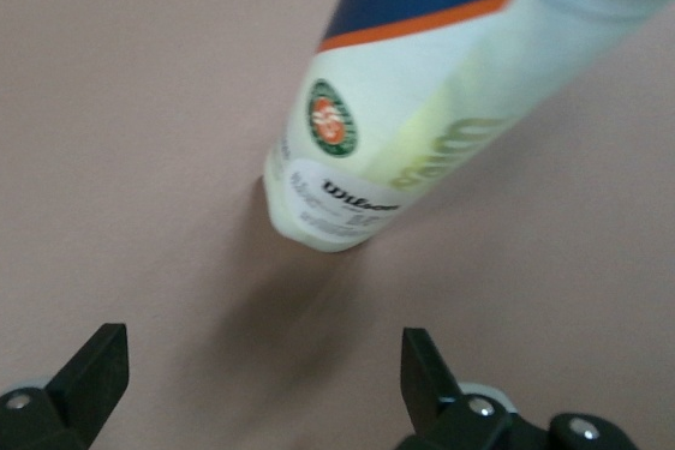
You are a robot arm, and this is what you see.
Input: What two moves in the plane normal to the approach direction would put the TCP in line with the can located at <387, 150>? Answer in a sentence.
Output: Shift 42 mm right and 72 mm up.
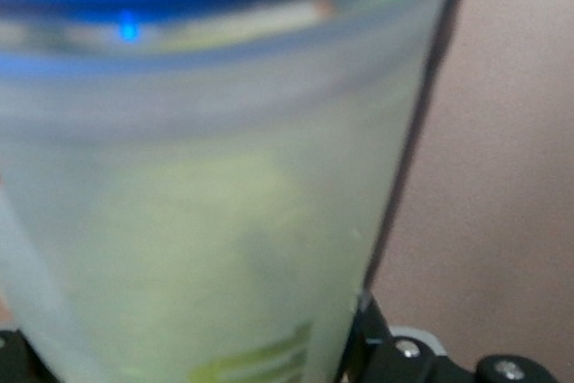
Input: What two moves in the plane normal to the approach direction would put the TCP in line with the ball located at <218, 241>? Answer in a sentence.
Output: Shift 6 mm right and 50 mm up.
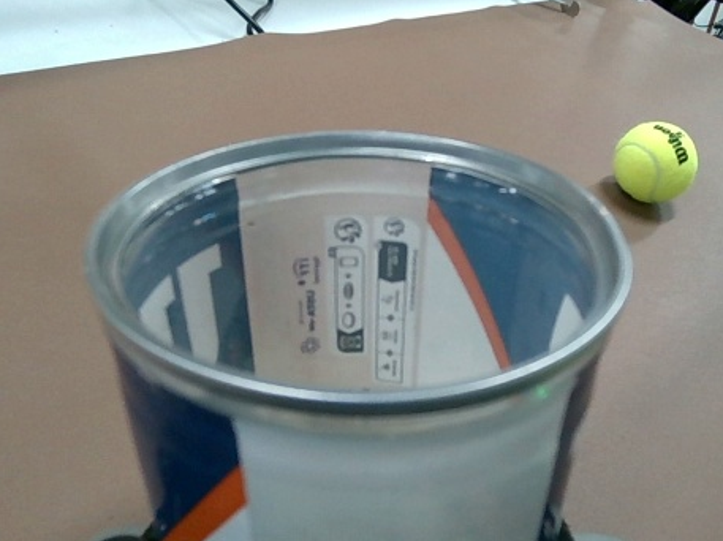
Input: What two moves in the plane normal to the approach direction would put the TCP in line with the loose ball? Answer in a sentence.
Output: Shift 209 mm right and 130 mm up.
